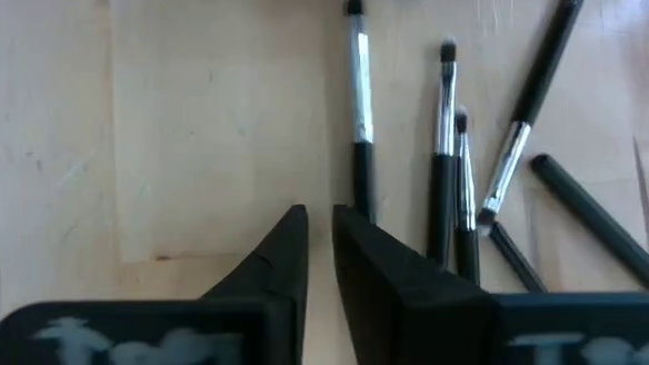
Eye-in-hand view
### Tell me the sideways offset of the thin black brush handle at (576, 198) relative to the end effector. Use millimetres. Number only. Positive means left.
-82

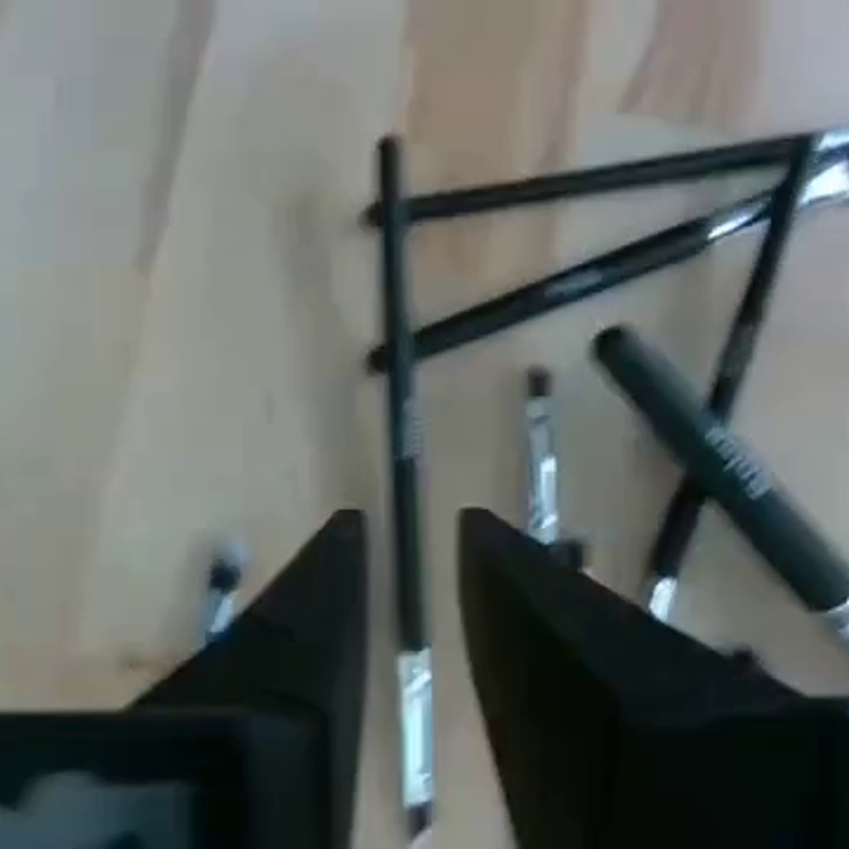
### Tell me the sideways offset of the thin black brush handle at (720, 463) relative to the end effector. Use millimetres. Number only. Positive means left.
-61

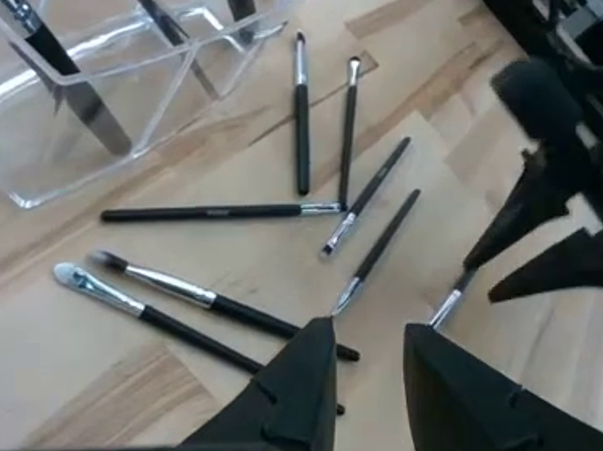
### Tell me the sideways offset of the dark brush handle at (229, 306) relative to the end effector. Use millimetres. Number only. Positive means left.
55

